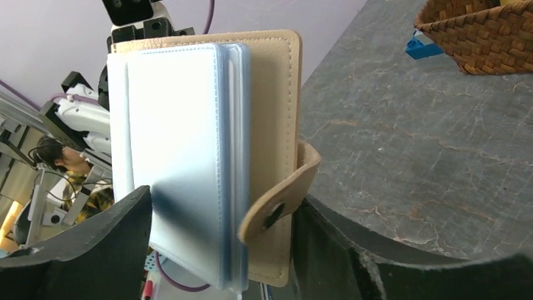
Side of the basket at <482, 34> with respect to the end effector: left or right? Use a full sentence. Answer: To grasp the basket at <482, 34>, the jaws have to slide right.
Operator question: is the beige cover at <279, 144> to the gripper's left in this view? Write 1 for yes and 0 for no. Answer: 0
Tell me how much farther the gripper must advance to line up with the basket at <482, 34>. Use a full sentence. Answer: Projected onto the approach axis, the distance from the fingertips to the basket at <482, 34> comes to 15.5 centimeters.
